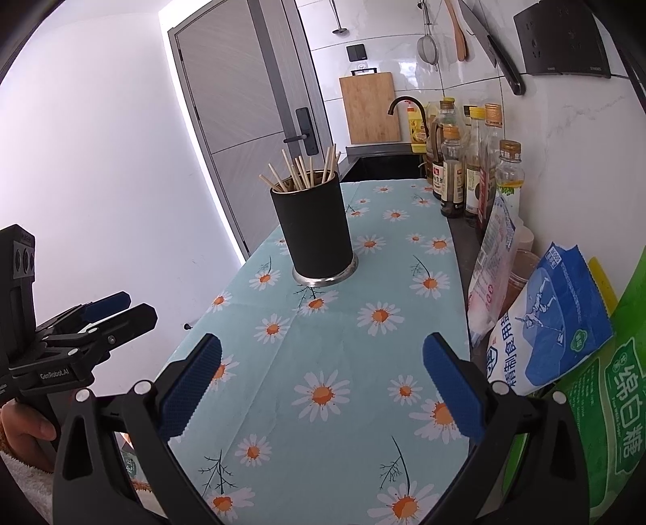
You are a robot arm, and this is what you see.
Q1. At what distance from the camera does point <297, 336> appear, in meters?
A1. The camera is 0.331 meters from point <297, 336>.

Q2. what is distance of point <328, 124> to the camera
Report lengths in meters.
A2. Estimated at 1.137 meters.

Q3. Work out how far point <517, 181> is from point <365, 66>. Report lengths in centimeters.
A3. Straight line: 104.2 centimeters.

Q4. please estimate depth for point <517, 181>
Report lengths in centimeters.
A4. That's 24.3 centimeters.

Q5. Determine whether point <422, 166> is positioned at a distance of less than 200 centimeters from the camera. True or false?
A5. true

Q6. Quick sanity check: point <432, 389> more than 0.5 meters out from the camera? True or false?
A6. false

